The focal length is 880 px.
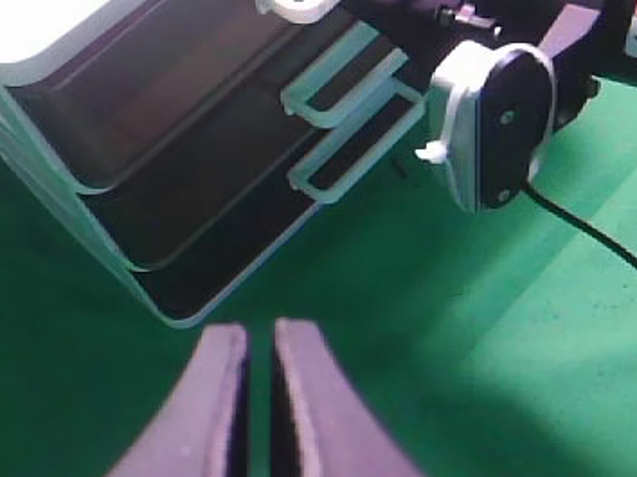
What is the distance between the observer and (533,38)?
1.229 ft

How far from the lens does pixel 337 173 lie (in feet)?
1.925

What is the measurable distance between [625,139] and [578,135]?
0.030m

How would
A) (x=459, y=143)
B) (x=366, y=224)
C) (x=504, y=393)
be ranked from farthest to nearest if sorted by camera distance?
(x=366, y=224)
(x=504, y=393)
(x=459, y=143)

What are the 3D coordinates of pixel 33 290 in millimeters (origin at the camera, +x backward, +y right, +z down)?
(-636, -207, 38)

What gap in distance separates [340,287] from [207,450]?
0.526 meters

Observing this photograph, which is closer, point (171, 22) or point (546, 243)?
point (171, 22)

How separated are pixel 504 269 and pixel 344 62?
0.625 ft

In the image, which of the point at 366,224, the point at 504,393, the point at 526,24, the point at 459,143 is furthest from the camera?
the point at 366,224

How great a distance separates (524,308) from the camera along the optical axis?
1.937ft

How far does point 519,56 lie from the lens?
1.070ft

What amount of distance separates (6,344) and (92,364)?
6.7cm

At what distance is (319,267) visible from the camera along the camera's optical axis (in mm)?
620

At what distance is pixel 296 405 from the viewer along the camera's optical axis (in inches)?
3.89

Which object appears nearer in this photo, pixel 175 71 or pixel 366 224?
pixel 175 71

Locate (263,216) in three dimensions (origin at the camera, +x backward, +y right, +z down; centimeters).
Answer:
(-59.0, -3.7, -1.4)

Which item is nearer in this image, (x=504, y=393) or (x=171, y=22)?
(x=171, y=22)

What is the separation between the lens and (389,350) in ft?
1.929

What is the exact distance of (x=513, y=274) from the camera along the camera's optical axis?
1.975 feet

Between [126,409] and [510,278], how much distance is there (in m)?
0.267

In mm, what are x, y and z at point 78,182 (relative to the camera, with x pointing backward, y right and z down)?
(-431, -119, -27)

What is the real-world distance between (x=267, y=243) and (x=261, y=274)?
2.3cm

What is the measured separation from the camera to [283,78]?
1.600 feet
